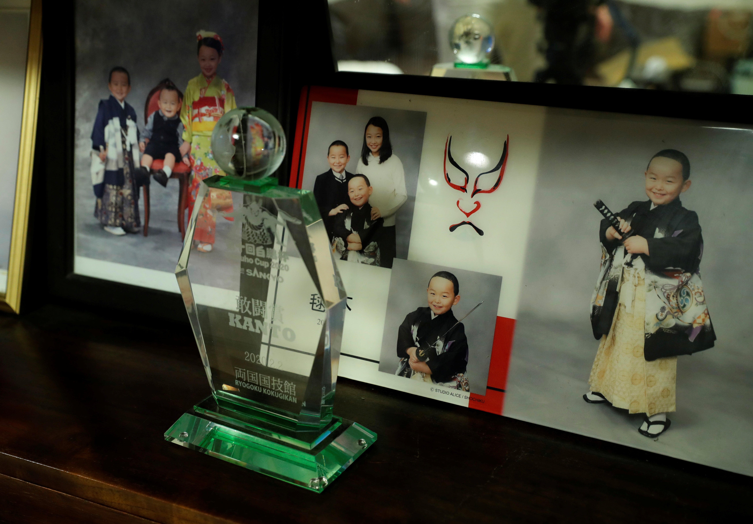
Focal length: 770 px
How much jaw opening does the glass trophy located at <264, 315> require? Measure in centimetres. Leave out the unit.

8.2

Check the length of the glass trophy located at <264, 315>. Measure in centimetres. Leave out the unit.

20.3

